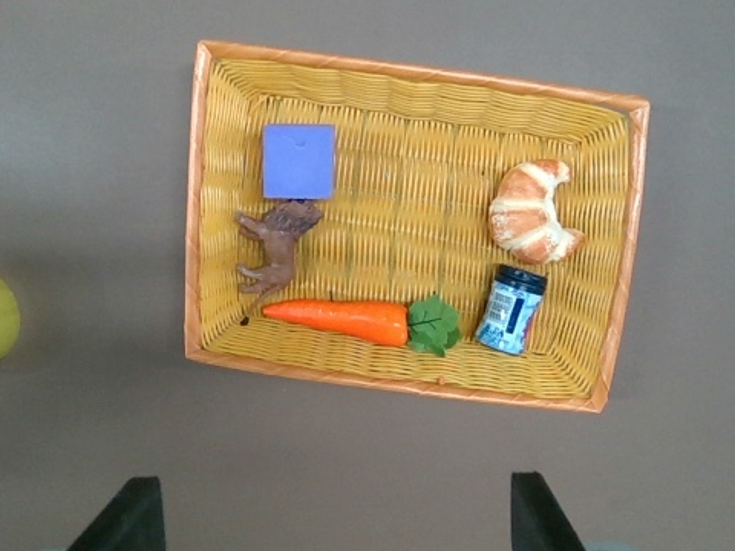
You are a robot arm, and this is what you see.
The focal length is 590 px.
From the viewpoint of this photo, the spot at pixel (645,29) is 55.0 centimetres away.
The segment joining the spot at pixel (86,219) and the spot at pixel (316,409) has a length of 29.9 centimetres.
The camera is separated from the spot at pixel (316,409) by 61.3 centimetres.
Of the spot at pixel (550,345) and the spot at pixel (156,522), the one with the larger depth is the spot at pixel (550,345).
The spot at pixel (86,219) lies at roughly 59.2 centimetres from the camera.
From where the picture was taken, the spot at pixel (467,349) is about 58.7 centimetres away.
A string stretched from the spot at pixel (645,29) to the spot at pixel (467,349) would measure 35.0 centimetres.
